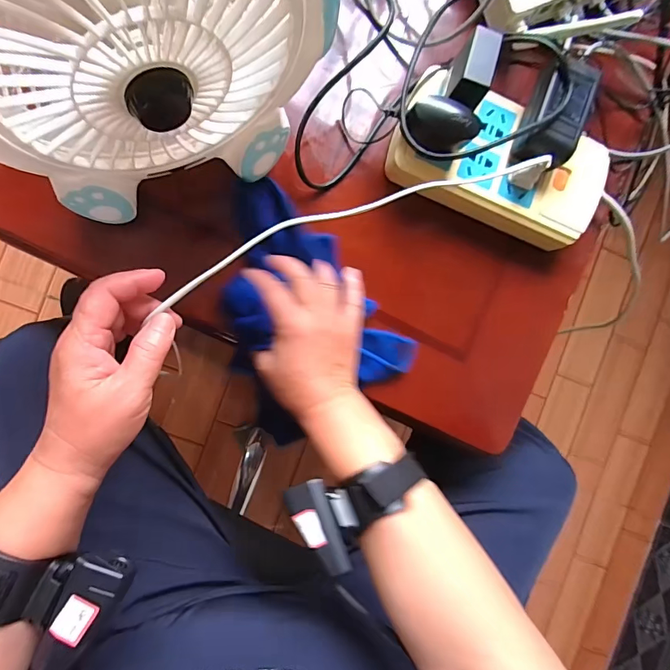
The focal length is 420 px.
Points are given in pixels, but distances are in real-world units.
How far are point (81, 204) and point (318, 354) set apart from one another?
0.736 ft

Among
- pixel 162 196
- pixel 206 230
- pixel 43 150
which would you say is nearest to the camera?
pixel 43 150

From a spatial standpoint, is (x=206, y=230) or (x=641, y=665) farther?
(x=641, y=665)

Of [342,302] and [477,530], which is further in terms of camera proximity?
[477,530]

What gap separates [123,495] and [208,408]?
0.500 metres

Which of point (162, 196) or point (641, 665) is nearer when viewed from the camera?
point (162, 196)

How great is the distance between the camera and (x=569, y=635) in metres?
1.063

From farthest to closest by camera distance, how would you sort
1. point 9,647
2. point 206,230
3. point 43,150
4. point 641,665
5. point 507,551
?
point 641,665 > point 507,551 > point 206,230 > point 43,150 > point 9,647

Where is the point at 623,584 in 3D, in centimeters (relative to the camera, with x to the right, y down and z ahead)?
(70.1, 62.3, 109.2)

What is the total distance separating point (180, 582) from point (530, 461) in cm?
43.5

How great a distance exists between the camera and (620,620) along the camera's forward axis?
3.542ft

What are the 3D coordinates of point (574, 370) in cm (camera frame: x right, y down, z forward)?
(55.6, 9.1, 106.5)

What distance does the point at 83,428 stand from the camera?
217 mm

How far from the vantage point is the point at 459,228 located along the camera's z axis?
0.449 meters

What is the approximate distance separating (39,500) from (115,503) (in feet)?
0.493

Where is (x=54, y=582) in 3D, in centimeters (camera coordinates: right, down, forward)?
(-16.7, 14.7, 22.2)

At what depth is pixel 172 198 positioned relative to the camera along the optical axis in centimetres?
39.4

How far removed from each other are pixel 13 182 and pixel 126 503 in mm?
299

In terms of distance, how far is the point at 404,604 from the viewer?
0.270 meters

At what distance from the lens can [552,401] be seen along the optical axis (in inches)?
41.57

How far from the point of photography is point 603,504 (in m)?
1.096

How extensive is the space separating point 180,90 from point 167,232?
19.2 cm

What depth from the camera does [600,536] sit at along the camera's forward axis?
109.6 cm
